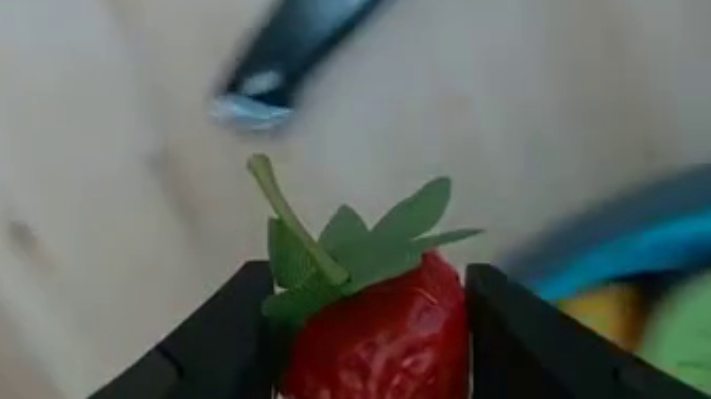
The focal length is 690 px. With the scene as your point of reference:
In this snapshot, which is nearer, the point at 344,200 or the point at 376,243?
the point at 376,243

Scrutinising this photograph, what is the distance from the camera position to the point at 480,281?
0.099 metres

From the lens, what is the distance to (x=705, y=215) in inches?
5.41

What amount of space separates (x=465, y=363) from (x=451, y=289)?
0.010m

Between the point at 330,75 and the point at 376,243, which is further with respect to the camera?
the point at 330,75

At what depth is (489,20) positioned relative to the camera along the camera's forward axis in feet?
0.688

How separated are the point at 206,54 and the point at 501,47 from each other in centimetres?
8.9

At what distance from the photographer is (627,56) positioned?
216mm

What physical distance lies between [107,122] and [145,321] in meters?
0.075

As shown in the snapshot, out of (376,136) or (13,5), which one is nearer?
(376,136)

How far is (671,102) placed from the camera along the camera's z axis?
219 millimetres

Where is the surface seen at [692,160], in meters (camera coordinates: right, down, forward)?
(0.104, -0.012, 0.221)

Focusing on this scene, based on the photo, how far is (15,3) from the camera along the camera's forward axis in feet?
0.780

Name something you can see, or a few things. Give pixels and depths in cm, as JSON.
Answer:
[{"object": "red strawberry", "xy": [372, 353], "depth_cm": 9.0}]

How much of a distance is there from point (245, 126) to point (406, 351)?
4.73 inches

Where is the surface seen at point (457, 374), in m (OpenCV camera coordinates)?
(0.013, 0.023, 0.094)

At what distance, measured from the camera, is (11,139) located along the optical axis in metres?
0.241

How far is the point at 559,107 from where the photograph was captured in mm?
214
